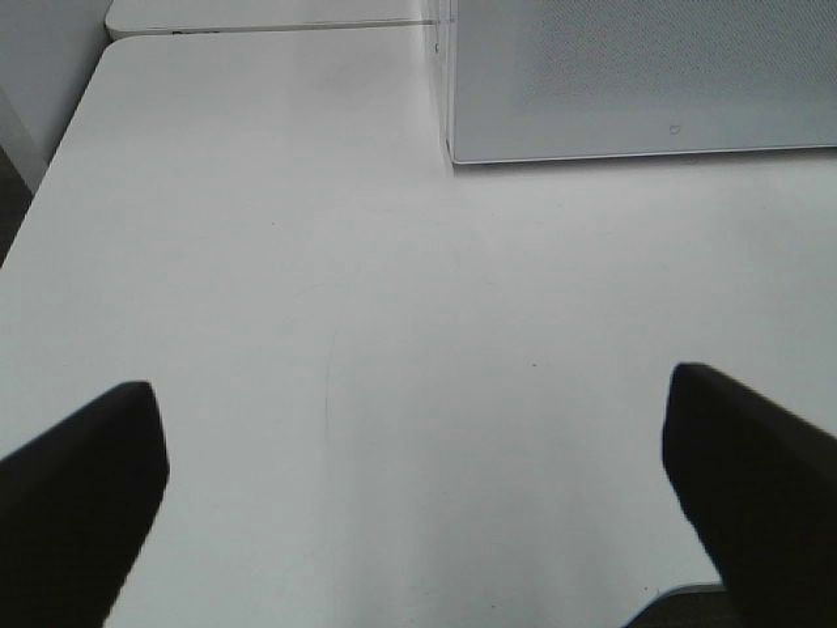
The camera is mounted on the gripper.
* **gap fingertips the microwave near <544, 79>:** 40.7 cm.
